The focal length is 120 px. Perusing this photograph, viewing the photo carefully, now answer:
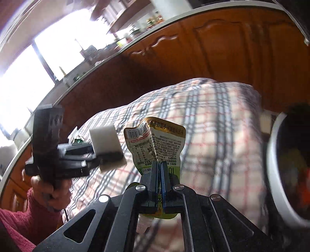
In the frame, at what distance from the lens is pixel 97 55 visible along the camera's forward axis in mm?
1225

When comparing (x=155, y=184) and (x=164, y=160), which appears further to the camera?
(x=164, y=160)

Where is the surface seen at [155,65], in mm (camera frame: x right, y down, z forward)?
(-19, -629, 1004)

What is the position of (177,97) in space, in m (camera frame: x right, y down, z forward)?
(0.060, -0.099, 0.331)

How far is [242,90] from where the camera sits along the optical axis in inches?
9.30

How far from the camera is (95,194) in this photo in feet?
0.767

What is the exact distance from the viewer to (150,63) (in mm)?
1022

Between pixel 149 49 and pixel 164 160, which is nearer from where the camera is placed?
pixel 164 160

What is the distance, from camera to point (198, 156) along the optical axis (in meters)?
0.186

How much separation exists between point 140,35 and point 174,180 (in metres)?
1.134

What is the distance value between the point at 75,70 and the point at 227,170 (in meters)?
1.816

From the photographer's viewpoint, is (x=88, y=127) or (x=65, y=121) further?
(x=65, y=121)

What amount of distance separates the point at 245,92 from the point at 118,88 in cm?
129.9

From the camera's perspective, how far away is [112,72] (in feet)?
3.844

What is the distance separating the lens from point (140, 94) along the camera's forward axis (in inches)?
57.05

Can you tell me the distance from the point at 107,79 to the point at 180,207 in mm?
1389

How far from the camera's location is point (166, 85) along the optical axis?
1.136m
